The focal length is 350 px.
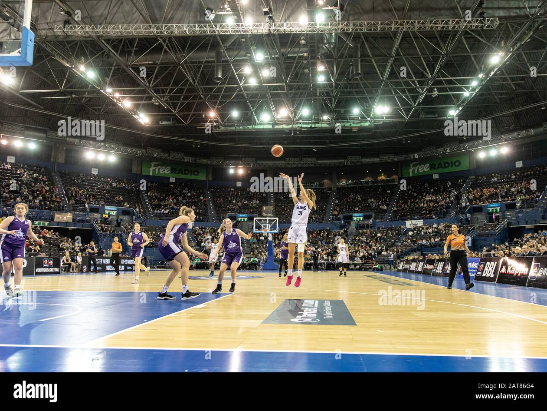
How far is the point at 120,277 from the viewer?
16.8 m

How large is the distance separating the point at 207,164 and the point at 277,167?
9.13m

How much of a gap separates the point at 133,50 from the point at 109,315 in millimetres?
19731

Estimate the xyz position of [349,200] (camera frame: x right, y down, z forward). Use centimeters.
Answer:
(965, -69, 4443)

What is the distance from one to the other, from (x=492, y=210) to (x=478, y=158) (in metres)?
8.01

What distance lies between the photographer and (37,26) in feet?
59.2

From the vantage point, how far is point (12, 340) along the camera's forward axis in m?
3.48

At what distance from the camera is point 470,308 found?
6256 mm

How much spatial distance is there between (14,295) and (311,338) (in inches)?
294

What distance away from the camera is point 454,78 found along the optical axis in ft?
73.6

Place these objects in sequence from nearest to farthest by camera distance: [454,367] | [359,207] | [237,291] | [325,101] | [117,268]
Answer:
[454,367], [237,291], [117,268], [325,101], [359,207]

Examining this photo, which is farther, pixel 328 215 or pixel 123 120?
pixel 328 215

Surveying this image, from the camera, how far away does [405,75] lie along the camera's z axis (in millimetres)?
23791

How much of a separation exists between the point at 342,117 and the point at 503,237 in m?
17.2

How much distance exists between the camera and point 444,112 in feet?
102

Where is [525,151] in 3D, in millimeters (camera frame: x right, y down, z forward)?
(25159, -5359, 34953)

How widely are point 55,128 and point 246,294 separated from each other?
35284 millimetres

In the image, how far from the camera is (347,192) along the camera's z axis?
45525mm

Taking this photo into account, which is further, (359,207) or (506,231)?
(359,207)

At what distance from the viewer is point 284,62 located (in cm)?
2122

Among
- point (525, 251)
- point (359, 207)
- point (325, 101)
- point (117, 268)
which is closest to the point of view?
point (525, 251)

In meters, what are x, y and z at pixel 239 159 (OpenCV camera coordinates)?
(-4.52, -6.09, 46.10)

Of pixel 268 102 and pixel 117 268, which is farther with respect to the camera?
pixel 268 102
